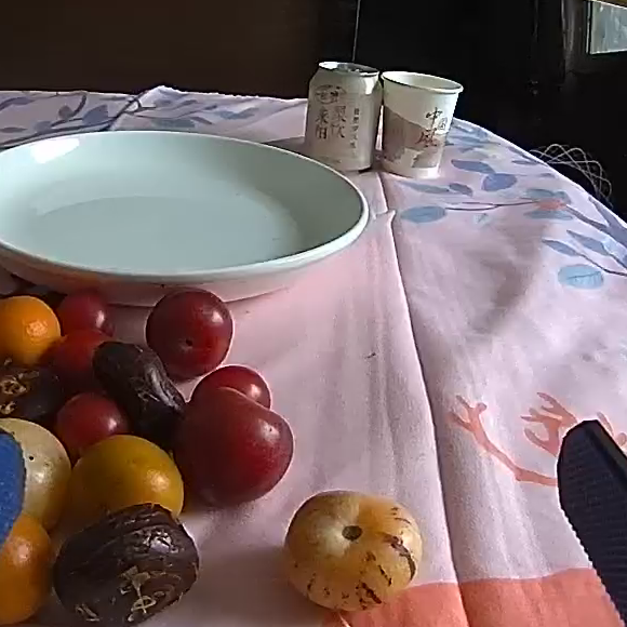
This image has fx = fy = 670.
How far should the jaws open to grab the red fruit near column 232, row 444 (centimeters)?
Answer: 3.8 cm.
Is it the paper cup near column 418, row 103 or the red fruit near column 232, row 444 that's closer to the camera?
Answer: The red fruit.
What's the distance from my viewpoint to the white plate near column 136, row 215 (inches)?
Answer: 16.9 in.
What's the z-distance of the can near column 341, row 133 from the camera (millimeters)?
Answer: 561 mm.
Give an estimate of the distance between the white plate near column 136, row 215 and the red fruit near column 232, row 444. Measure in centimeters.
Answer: 25.0 cm.
